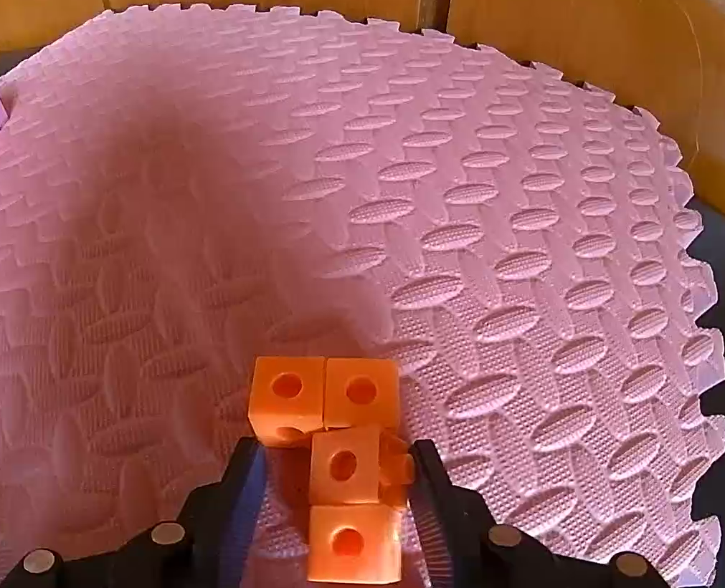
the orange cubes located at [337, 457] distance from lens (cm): 10
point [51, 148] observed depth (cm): 21
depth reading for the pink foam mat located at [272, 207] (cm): 18
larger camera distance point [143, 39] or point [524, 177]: point [143, 39]
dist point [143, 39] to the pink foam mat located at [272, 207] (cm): 26
